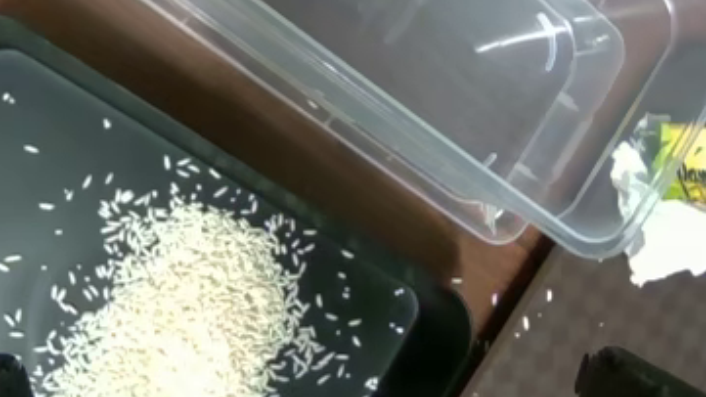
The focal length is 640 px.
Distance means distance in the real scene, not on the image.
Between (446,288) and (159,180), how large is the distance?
0.504ft

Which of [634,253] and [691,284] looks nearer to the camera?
[634,253]

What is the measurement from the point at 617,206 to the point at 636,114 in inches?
2.18

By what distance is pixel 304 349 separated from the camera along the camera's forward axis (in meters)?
0.326

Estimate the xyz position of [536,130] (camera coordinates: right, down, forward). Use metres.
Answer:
(0.099, -0.038, 0.354)

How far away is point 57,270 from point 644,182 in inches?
10.16

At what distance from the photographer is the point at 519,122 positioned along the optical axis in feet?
1.150

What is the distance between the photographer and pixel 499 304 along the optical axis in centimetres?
36.2

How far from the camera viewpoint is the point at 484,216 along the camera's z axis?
350 mm

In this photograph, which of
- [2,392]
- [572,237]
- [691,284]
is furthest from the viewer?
[691,284]

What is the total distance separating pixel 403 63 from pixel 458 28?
1.41 inches

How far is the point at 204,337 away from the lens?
1.010 feet

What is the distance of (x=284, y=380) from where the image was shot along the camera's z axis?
0.324 meters

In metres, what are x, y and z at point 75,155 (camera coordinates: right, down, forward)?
(-0.127, -0.019, 0.279)

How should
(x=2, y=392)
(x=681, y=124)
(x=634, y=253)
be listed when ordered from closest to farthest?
(x=2, y=392)
(x=681, y=124)
(x=634, y=253)

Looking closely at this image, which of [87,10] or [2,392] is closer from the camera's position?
[2,392]

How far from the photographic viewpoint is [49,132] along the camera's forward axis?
274mm

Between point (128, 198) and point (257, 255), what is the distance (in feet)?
0.222

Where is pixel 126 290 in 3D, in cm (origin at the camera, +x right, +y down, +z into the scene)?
(-10.7, 4.3, 29.3)

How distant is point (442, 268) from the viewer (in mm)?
349

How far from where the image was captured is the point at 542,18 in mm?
346

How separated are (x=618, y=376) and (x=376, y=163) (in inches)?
9.74

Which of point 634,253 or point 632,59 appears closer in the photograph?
point 632,59
